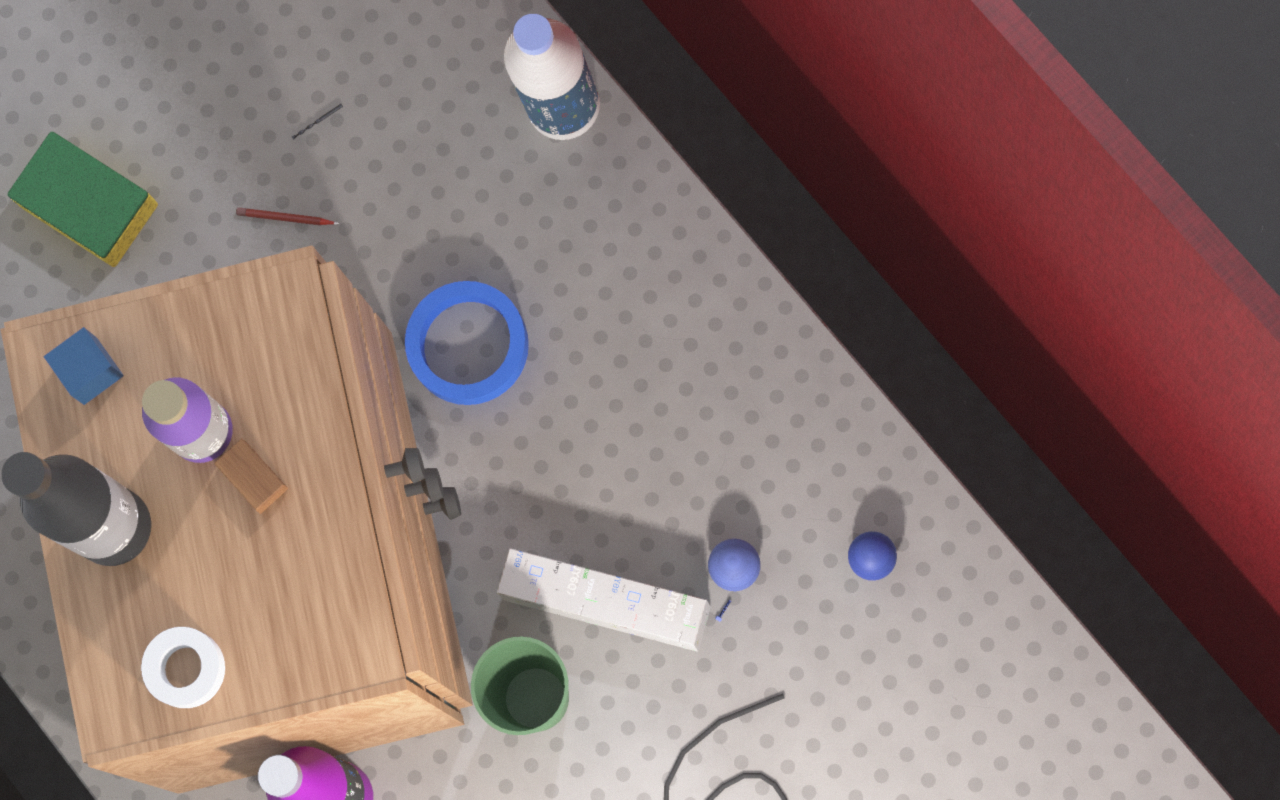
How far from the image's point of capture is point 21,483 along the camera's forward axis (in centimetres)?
213.5

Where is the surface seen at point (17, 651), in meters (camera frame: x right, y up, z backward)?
(-0.519, -0.210, -2.633)

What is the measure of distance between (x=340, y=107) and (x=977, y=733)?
75.5cm

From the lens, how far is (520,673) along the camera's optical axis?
2.58m

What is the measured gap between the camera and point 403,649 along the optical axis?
2332 mm

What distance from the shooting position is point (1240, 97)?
10.679 feet

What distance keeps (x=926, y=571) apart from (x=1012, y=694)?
12.1 centimetres

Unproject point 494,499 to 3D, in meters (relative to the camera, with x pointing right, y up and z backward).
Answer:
(-0.121, -0.082, -2.618)

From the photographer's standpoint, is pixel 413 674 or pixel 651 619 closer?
pixel 413 674

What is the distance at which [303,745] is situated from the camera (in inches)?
97.77

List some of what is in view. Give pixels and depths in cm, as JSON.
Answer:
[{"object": "bottle", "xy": [186, 419], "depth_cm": 227.1}]

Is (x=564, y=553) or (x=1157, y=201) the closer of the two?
(x=1157, y=201)

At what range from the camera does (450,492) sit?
2562 millimetres

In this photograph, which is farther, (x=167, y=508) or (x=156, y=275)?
(x=156, y=275)

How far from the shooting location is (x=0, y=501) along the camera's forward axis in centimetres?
266.0

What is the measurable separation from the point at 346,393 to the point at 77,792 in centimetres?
101.5

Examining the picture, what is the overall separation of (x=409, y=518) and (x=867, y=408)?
40.0 centimetres

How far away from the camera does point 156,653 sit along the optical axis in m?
2.32
